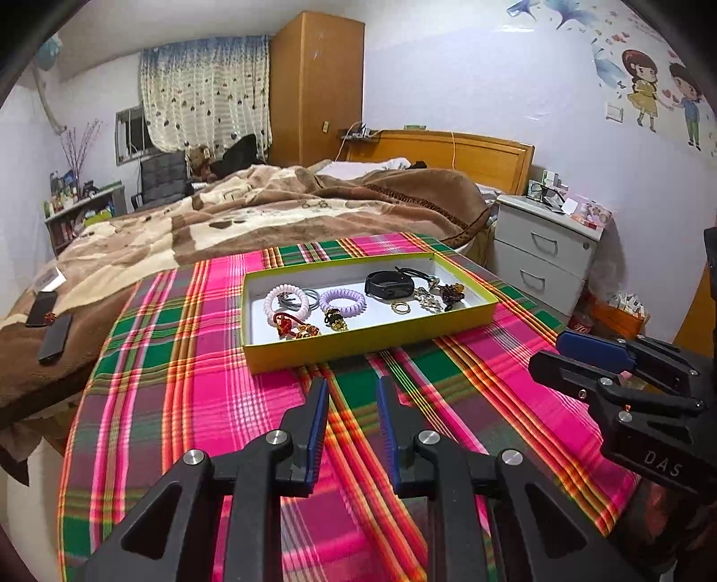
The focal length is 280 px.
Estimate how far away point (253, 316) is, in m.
0.31
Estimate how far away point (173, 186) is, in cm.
182.0
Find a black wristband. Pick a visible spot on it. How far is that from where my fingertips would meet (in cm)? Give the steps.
Where the fingertips would meet: at (354, 384), depth ≈ 13.1 cm
Black wristband: at (382, 284), depth ≈ 36.6 cm
Forward = object depth − fingertip depth = 36.6 − 13.1 = 23.5 cm
Right of the fingertips ≈ 3.6 cm
Down from the fingertips ≈ -7.3 cm
Distance = √(forward² + right² + down²) = √(23.5² + 3.6² + (-7.3)²) = 24.9 cm
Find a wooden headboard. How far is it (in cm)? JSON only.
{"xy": [494, 162], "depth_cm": 111.1}
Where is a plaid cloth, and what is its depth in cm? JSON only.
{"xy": [170, 387], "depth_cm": 21.2}
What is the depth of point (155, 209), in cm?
116.7
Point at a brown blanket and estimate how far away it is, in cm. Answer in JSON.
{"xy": [245, 217], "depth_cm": 85.7}
